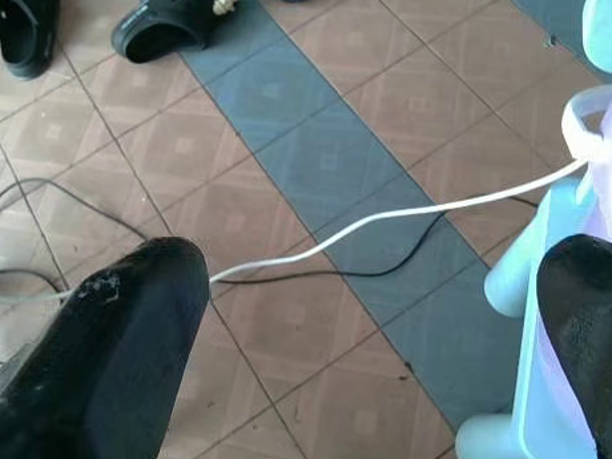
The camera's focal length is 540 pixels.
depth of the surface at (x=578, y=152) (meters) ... 0.259
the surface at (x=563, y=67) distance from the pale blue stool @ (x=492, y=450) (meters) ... 0.685
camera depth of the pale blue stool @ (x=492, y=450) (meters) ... 0.632
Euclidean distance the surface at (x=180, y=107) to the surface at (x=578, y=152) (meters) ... 0.908
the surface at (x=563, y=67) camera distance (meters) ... 0.948
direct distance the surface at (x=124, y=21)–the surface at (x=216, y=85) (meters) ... 0.206
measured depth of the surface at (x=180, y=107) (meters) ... 1.062
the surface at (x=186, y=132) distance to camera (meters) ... 1.039
